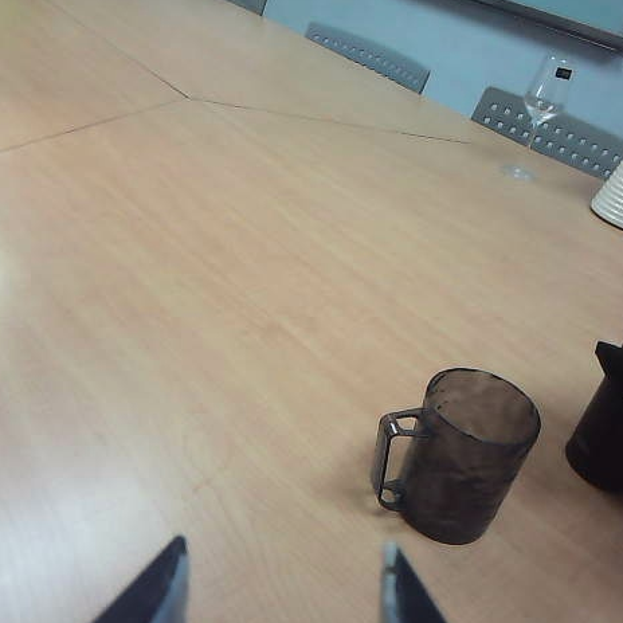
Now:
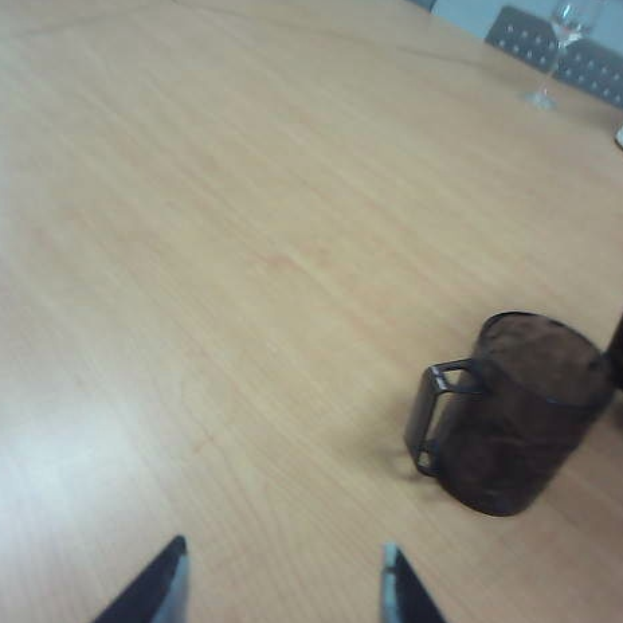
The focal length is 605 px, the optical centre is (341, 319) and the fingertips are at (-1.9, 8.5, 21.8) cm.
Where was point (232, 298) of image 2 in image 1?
[230, 363]
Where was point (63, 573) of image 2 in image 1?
[84, 586]
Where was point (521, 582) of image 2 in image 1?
[468, 598]
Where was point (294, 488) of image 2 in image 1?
[277, 521]
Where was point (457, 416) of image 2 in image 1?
[413, 458]
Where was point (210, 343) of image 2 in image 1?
[209, 401]
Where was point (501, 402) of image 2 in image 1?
[443, 442]
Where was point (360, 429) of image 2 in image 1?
[336, 472]
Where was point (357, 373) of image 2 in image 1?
[336, 425]
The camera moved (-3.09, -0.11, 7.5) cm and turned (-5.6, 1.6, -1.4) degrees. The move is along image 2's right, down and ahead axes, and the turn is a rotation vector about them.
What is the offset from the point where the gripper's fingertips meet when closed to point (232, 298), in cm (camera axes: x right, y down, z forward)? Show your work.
Same point in image 1: (230, 363)
Lens distortion: small
Corrected for the turn = (230, 363) rotated by (5.6, -1.6, 1.4) degrees = (212, 301)
Shift in x = 212 − 232 = -20 px
Pixels from centre = 212 − 341 = -129 px
Depth = (focal length × move right − pixels from centre × move ahead) / shift = (605 × (-3.09) − (-129) × 7.5) / (-20) = (-1869.45 − (-967.5)) / (-20) = -901.95 / (-20) = 45.1 cm
Right of the camera = (x − centre x) × depth / focal length = (232 − 341) × 45.1 / 605 = -8.1 cm
Down from the camera = (y − centre y) × depth / focal length = (298 − 319) × 45.1 / 605 = -1.6 cm
Offset = (right, down, depth) − fingertips = (-8.1, -1.6, 45.1) − (-1.9, 8.5, 21.8) = (-6.2, -10.1, 23.3) cm
Between the fingers? no
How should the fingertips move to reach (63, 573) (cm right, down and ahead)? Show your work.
Same point in image 1: (84, 586)
Lens distortion: small
Corrected for the turn = (84, 586) rotated by (5.6, -1.6, 1.4) degrees = (68, 515)
Shift in y = 515 − 573 = -58 px
Pixels from centre = 515 − 319 = 196 px
Depth = (focal length × move down − pixels from centre × move ahead) / shift = (605 × (-0.11) − 196 × 7.5) / (-58) = (-66.55 − 1470) / (-58) = -1536.55 / (-58) = 26.5 cm
Right of the camera = (x − centre x) × depth / focal length = (63 − 341) × 26.5 / 605 = -12.2 cm
Down from the camera = (y − centre y) × depth / focal length = (573 − 319) × 26.5 / 605 = 11.1 cm
Offset = (right, down, depth) − fingertips = (-12.2, 11.1, 26.5) − (-1.9, 8.5, 21.8) = (-10.3, 2.6, 4.7) cm
Between the fingers? no
